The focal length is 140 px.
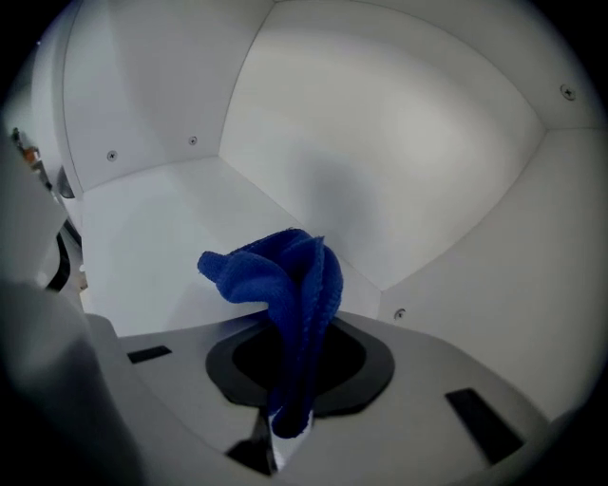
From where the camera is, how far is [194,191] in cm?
16.4

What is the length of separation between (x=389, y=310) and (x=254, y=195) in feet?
0.791

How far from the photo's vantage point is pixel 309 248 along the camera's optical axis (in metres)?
0.090

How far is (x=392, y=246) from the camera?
154 millimetres

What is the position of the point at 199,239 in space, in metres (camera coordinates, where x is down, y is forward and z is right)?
(0.000, 0.132, -0.110)

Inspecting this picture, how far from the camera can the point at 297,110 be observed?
13.6 cm

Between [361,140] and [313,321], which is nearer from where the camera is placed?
[313,321]

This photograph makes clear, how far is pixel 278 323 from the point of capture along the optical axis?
0.073 m

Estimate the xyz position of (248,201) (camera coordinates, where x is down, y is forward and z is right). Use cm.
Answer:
(-5.5, 19.6, -8.1)

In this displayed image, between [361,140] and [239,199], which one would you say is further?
[239,199]

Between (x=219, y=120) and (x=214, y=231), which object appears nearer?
(x=214, y=231)

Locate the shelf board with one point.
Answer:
(158, 248)

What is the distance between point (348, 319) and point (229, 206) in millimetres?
185

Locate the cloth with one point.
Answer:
[285, 281]

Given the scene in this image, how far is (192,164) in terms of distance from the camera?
0.191m

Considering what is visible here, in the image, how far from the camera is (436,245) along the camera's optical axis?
12.4cm

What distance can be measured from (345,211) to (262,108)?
0.184 m

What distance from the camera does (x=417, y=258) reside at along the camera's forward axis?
0.466 feet
